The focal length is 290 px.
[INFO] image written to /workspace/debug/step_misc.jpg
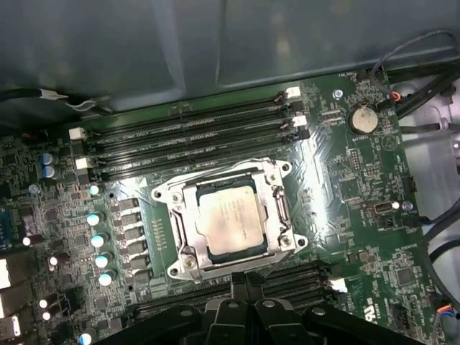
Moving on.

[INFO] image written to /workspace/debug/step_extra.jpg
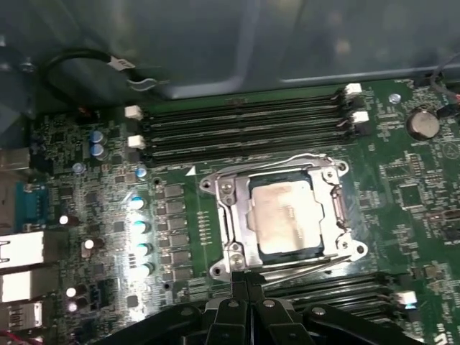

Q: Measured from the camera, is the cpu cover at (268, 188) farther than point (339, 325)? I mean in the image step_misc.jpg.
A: yes
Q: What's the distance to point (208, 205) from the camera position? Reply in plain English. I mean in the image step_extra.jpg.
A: Looks like 18.7 cm.
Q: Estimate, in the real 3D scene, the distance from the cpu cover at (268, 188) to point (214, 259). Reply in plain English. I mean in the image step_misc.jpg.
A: About 6.3 cm, straight-line.
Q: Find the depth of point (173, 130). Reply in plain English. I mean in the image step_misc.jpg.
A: It's 20.3 cm away.
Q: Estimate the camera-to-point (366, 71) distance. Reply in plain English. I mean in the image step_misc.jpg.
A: About 21.5 cm from the camera.
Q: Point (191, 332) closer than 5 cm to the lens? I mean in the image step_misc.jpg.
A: no
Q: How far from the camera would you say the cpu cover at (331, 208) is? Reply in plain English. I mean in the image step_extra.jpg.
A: Its depth is about 18.5 cm.
